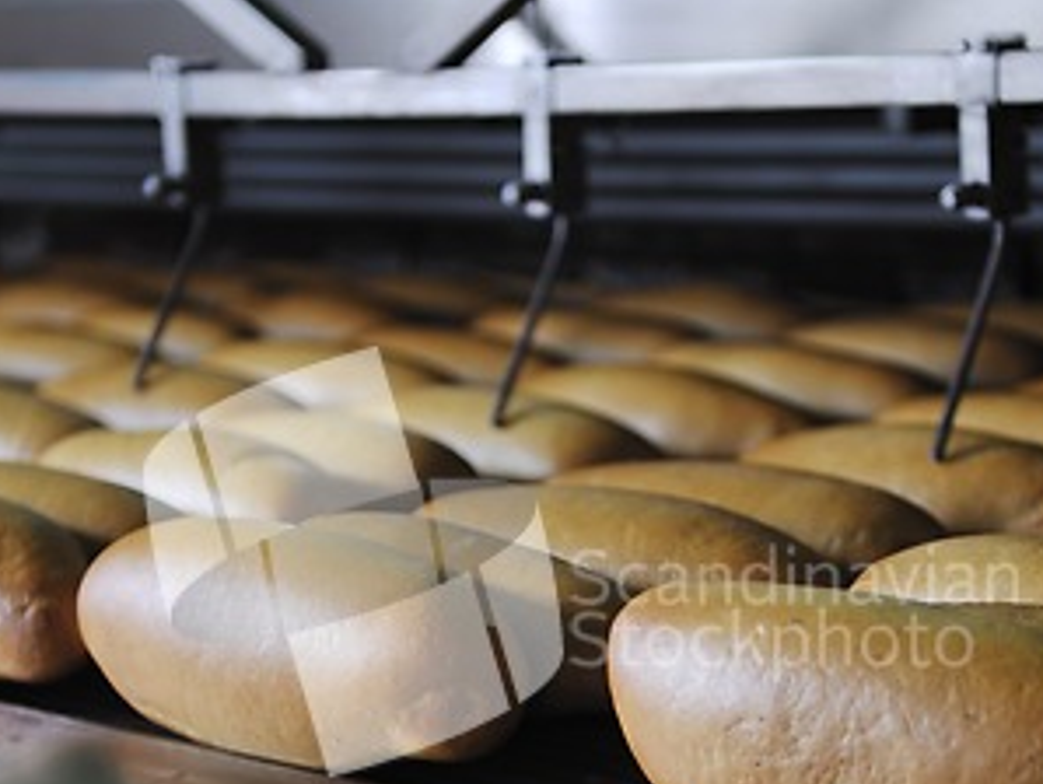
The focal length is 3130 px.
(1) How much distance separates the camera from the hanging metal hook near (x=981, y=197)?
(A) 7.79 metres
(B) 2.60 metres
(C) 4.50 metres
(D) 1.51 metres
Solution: (D) 1.51 metres
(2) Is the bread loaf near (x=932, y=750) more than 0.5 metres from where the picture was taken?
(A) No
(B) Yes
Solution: (B) Yes
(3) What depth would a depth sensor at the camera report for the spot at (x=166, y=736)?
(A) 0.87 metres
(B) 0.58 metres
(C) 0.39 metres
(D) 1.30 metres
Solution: (D) 1.30 metres
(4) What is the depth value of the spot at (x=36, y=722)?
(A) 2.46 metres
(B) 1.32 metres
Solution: (B) 1.32 metres
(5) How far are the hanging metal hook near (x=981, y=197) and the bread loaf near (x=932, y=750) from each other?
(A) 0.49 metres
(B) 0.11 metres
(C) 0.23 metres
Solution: (A) 0.49 metres
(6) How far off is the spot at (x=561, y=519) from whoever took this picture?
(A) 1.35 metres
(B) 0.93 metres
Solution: (A) 1.35 metres
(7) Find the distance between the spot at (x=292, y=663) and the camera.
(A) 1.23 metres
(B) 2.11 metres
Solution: (A) 1.23 metres
